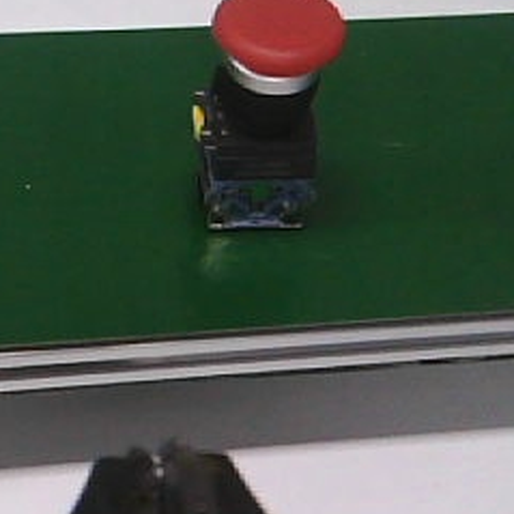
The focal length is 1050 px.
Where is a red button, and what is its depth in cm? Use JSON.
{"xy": [278, 29], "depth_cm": 30.4}
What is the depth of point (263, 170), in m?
0.327
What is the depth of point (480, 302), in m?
0.333
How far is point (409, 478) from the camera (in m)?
0.372
